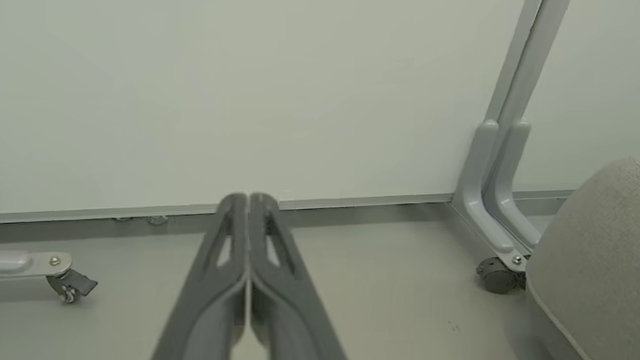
Prompt: please estimate depth for the spot at pixel (510, 142)
Measure in centimeters. Round it. Digits only.
Response: 91

Prompt: From the camera's viewpoint, is the spot at pixel (449, 50) closer in than the spot at pixel (315, 11)? True or false?
Response: false

Prompt: So how far away from us is the spot at pixel (233, 48) in this picture, in centimeters? Round it. Digits only.
Response: 67

Prompt: So how far away from us is the spot at pixel (349, 4) in this picture, in centimeters? Round it. Digits only.
Response: 69

Prompt: Quick one: depth of the spot at pixel (432, 352), in centimeters? Round it. Digits only.
Response: 71

Prompt: What's the depth of the spot at pixel (169, 133) in this frame, in centimeters? Round it. Digits only.
Response: 70

